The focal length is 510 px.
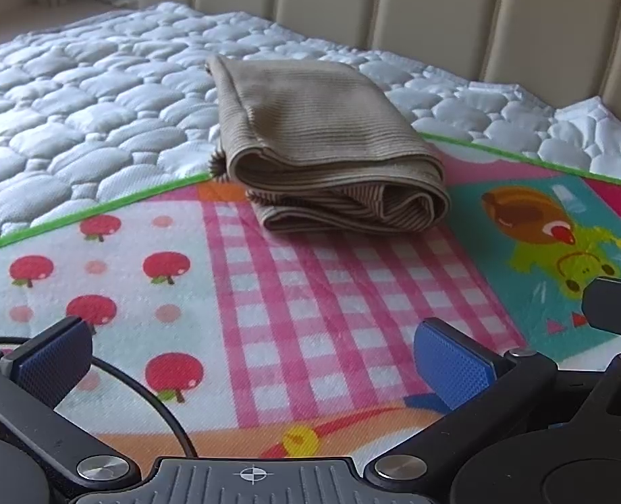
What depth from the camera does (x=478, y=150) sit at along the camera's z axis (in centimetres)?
48.4

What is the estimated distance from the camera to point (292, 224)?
354 mm

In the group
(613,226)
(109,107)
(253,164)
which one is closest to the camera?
(253,164)

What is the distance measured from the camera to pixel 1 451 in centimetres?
6.0

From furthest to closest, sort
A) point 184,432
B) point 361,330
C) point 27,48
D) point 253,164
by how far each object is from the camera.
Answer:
point 27,48 → point 253,164 → point 361,330 → point 184,432

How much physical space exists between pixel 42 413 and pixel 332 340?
0.699 feet

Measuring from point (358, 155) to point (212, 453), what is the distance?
219mm

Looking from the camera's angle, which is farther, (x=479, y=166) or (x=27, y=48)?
(x=27, y=48)

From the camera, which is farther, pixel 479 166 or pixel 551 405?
pixel 479 166

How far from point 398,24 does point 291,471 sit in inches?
29.82

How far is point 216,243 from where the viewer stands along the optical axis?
332mm

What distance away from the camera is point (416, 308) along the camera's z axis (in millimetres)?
310

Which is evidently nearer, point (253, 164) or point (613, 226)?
point (253, 164)

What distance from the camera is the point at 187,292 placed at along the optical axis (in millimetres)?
292

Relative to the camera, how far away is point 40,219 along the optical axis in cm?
33.5

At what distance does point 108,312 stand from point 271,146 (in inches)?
5.74

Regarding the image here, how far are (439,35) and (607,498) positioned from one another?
0.742 metres

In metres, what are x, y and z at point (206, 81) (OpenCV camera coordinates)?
(-0.121, -0.200, 0.564)

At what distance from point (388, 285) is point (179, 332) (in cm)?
13.5

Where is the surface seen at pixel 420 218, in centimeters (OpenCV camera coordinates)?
(7.9, -2.3, 36.0)

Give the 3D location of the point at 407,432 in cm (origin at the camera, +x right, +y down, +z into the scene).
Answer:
(4.9, 9.0, 23.8)

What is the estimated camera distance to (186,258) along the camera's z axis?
12.46 inches

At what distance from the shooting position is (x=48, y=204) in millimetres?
350
